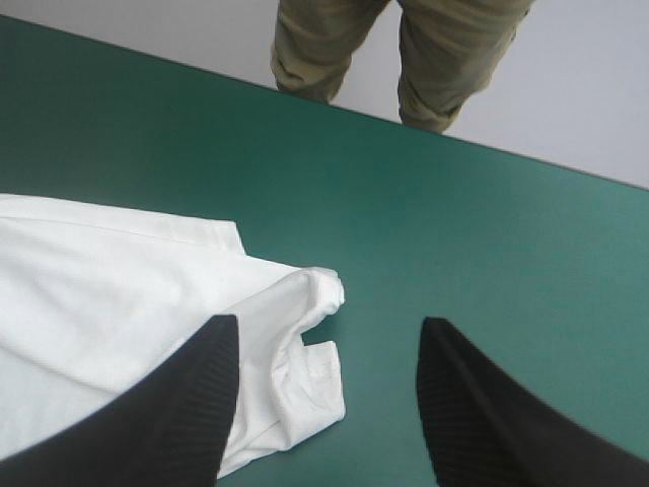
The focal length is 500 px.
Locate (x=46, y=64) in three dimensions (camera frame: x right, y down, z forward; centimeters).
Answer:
(-29.5, -16.5, 53.8)

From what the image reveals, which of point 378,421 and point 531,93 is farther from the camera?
point 531,93

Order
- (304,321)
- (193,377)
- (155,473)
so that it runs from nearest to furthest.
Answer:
(155,473) < (193,377) < (304,321)

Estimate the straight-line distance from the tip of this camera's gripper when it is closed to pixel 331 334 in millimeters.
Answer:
304

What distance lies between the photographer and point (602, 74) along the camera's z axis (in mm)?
1544

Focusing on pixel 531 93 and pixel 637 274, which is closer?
pixel 637 274

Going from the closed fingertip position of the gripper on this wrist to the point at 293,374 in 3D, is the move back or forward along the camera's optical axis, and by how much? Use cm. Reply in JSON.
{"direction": "forward", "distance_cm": 26.2}

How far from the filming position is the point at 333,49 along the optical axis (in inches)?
31.34

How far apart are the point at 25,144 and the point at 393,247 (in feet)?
1.210

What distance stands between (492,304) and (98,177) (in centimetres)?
37.9

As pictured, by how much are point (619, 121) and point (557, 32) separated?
1.195 ft

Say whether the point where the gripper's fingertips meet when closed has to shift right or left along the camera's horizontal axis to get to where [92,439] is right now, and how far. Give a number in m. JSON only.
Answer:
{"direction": "left", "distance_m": 0.033}

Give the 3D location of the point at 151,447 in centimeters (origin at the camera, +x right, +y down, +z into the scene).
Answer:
(-2.3, 3.0, 6.7)

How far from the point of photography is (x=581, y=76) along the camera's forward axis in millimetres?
1540

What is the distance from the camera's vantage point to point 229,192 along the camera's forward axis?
47.5cm

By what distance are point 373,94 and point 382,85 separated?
4.6cm

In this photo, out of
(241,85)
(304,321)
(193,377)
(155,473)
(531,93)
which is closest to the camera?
(155,473)

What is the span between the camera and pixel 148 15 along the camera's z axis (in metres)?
1.670

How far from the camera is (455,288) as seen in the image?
17.27 inches

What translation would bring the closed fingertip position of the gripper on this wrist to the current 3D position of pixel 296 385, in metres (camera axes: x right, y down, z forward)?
(-0.022, 0.094, 0.259)

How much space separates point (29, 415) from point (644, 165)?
60.43 inches

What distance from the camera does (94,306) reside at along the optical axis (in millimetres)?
418

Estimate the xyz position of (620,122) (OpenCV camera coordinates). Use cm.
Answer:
(85.8, -28.2, 146.4)

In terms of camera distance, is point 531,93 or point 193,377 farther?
point 531,93

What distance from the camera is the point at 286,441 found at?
1.243ft

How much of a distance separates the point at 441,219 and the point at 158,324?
266mm

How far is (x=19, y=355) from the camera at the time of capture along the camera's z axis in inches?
15.88
